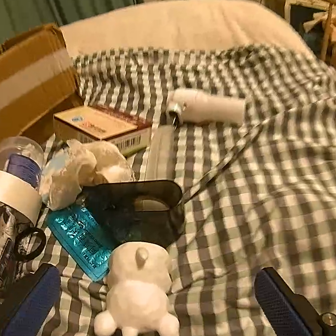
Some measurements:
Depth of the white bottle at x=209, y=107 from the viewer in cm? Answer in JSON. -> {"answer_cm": 28}
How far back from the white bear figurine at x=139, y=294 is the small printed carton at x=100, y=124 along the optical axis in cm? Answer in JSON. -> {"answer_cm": 12}
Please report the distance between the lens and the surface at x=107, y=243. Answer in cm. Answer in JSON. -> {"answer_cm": 19}
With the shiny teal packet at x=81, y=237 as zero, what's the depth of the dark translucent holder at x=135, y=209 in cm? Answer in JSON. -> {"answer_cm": -3}
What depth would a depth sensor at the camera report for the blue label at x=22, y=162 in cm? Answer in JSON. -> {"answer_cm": 22}
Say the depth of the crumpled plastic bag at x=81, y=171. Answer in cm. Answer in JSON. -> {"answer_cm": 20}
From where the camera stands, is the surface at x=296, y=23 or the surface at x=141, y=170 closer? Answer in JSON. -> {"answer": "surface at x=141, y=170"}
